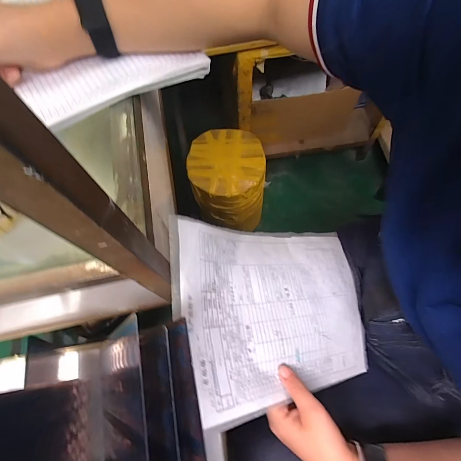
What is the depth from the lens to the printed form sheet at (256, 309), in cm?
37.8
